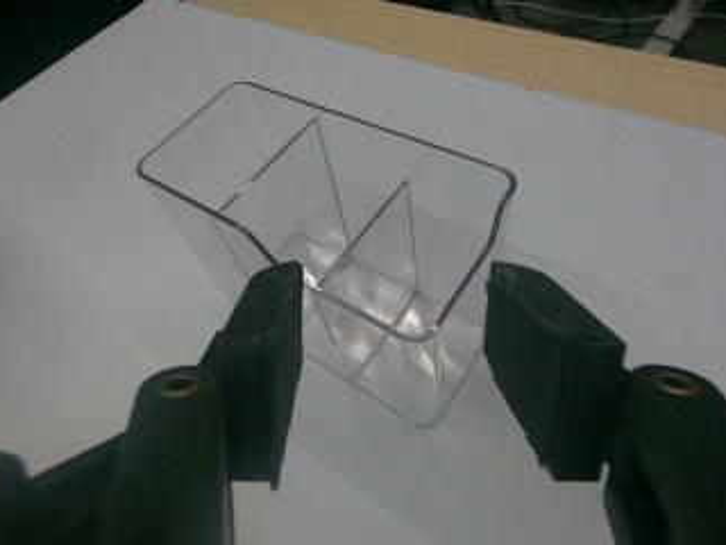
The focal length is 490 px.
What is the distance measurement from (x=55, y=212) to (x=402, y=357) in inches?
11.29

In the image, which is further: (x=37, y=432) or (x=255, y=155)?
(x=37, y=432)

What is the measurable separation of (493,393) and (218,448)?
0.18 meters

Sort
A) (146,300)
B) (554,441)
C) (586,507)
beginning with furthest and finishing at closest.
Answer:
(146,300) → (586,507) → (554,441)

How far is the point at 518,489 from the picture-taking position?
19.8cm

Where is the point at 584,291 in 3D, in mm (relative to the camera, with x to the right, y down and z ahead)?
(108, 9, 242)

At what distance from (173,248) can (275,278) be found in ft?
0.73

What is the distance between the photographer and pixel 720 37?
128.8 centimetres

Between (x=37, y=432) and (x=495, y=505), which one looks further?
(x=37, y=432)

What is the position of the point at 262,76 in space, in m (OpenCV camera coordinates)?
(-0.079, -0.153, 0.382)

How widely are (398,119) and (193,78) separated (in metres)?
0.18

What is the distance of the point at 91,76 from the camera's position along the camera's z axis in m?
0.42

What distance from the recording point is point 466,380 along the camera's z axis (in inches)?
8.87

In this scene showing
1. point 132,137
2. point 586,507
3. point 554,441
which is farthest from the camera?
point 132,137

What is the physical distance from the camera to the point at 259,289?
0.298 feet

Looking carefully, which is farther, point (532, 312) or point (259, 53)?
point (259, 53)

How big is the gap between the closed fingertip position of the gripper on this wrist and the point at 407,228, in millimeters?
109

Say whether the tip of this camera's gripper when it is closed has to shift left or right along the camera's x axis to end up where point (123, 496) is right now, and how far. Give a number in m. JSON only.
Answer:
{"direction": "left", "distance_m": 0.031}

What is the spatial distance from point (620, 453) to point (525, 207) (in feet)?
0.72

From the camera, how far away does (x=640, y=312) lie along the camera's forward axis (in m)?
0.23

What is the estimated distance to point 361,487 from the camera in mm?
206

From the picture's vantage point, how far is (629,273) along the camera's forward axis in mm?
245

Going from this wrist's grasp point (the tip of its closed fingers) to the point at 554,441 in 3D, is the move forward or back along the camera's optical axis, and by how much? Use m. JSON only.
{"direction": "back", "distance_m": 0.036}

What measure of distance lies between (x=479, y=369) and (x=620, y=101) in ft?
0.71

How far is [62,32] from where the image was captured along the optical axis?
595mm

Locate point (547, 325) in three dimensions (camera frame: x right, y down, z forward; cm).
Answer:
(2.9, 0.8, 7.8)

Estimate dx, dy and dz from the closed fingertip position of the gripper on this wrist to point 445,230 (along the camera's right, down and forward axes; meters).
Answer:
(0.028, -0.026, 0.092)
